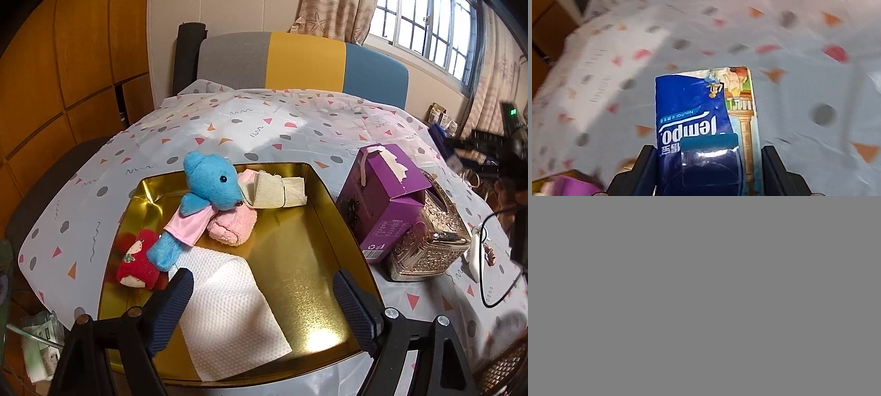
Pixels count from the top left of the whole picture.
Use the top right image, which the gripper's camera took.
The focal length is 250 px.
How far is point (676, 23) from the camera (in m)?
0.558
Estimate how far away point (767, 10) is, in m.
0.442
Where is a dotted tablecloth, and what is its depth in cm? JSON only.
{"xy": [855, 44], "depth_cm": 28.7}
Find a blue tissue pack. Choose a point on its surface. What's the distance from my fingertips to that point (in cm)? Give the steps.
Where the fingertips would meet: at (709, 152), depth: about 12.9 cm
Blue tissue pack: at (705, 138), depth: about 11.0 cm
Ahead = object depth - fingertip depth = 11.0 - 12.9 = -1.9 cm
Right of the fingertips: about -0.2 cm
Down from the fingertips: about -1.2 cm
Total distance = sqrt(ahead^2 + right^2 + down^2) = sqrt((-1.9)^2 + (-0.2)^2 + (-1.2)^2) = 2.3 cm
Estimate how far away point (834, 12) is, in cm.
33.1
